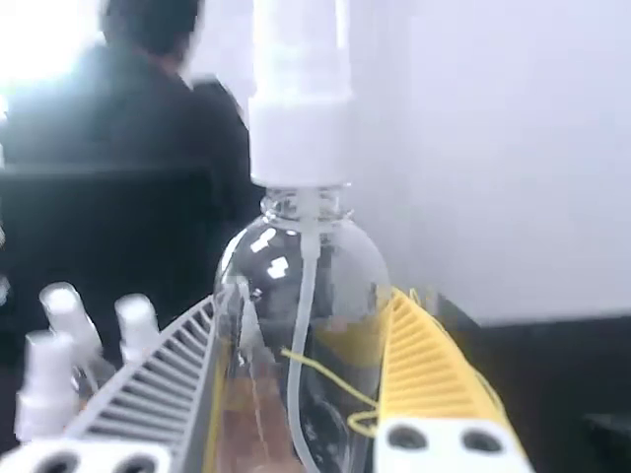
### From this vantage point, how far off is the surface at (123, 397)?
roughly 3 in

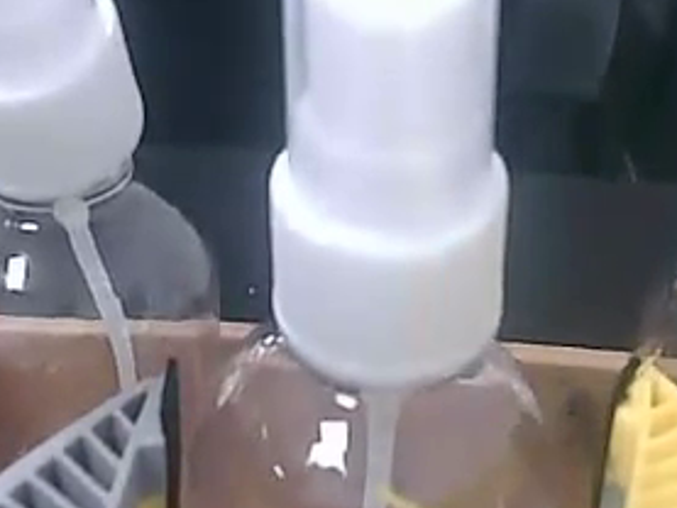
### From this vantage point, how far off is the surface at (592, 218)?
roughly 13 in

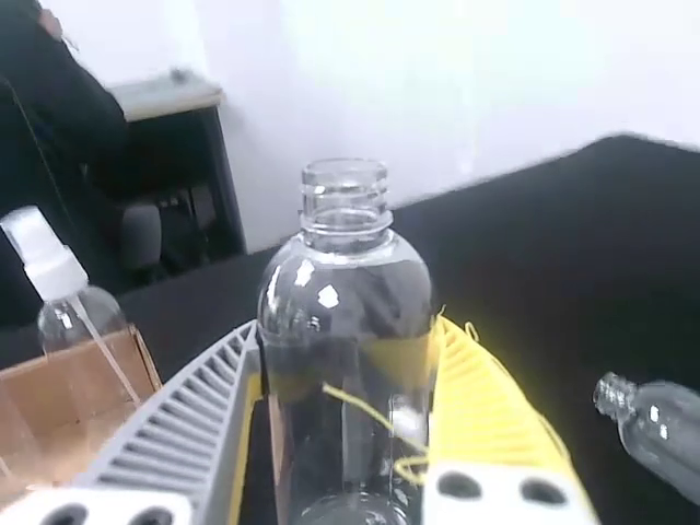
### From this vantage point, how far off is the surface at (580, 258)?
roughly 18 in

